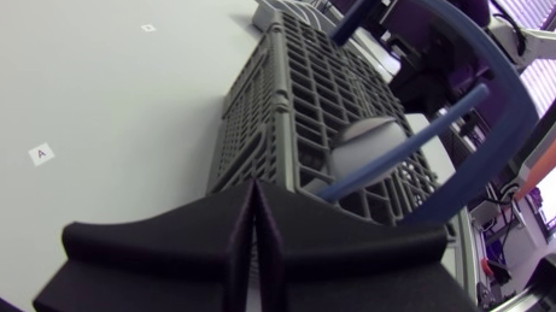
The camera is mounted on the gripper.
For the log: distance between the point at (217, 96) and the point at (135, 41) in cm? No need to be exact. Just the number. 12
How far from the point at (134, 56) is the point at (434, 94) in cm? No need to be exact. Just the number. 34
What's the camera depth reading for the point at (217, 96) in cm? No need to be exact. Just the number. 30
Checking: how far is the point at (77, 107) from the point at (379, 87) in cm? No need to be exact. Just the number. 28
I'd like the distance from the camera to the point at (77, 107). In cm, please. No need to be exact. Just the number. 18
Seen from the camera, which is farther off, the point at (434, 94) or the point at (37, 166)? point at (434, 94)
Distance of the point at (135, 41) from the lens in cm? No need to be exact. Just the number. 27
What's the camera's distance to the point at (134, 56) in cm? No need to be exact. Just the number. 26
